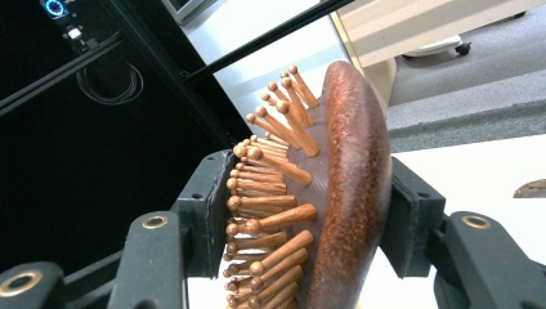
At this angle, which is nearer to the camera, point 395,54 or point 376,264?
point 376,264

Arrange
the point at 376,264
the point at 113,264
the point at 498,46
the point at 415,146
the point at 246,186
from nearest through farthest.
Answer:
the point at 113,264 < the point at 246,186 < the point at 376,264 < the point at 415,146 < the point at 498,46

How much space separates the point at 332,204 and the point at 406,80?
68.70 inches

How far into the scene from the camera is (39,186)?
1.047m

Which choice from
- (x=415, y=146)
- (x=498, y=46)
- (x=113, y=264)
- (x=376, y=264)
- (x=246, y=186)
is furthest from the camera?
(x=498, y=46)

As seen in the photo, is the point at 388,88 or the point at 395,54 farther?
the point at 388,88

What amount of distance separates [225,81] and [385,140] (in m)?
1.653

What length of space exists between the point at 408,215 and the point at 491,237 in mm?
19

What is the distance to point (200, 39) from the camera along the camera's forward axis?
4.868 ft

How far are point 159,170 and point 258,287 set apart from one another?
142.3 cm

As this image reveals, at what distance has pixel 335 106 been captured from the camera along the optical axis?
7.4cm

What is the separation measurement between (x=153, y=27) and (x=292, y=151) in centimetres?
139.2

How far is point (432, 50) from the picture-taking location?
1.526 m

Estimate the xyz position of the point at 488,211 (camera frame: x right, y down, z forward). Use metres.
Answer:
(0.180, 0.048, 0.231)

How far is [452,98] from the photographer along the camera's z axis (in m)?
1.268

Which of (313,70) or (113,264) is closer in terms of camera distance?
(113,264)

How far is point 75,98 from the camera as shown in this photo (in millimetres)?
1169

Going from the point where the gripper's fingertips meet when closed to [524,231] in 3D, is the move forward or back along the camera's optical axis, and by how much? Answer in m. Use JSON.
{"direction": "forward", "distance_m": 0.095}

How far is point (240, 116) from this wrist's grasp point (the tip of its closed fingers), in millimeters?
1354

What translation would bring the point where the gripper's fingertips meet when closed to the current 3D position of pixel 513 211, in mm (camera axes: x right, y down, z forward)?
(183, 39, 109)

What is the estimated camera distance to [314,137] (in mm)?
90

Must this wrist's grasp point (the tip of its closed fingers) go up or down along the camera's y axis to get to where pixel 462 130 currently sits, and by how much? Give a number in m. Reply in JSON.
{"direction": "up", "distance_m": 0.100}

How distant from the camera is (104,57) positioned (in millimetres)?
1241

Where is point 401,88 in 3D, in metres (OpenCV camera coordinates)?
(0.717, -0.368, 1.553)

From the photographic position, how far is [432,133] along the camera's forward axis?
1188 mm

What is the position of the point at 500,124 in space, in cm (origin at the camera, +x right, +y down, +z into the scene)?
(84.4, -11.1, 102.8)

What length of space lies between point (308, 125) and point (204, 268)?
0.055 metres
